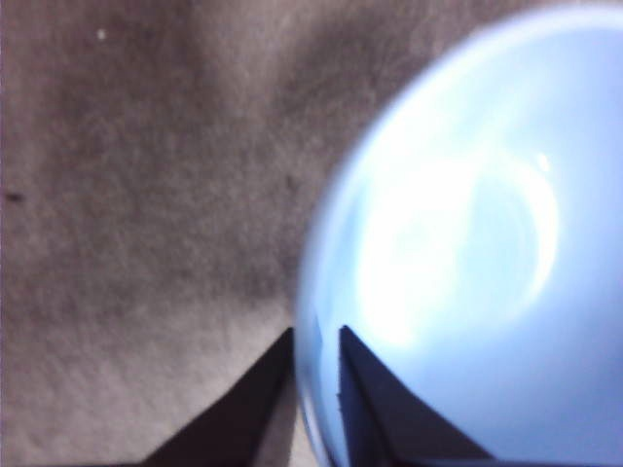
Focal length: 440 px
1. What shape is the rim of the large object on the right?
Round and curved
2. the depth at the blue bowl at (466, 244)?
about 5.9 inches
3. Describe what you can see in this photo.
A smooth, light blue bowl fills much of the right side, with its rim between two dark gripper fingers at the bottom. Behind it is a speckled brownish-grey surface. The picture is somewhat blurry, and part of the bowl is out of view.
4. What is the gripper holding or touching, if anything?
The rim of a light blue bowl
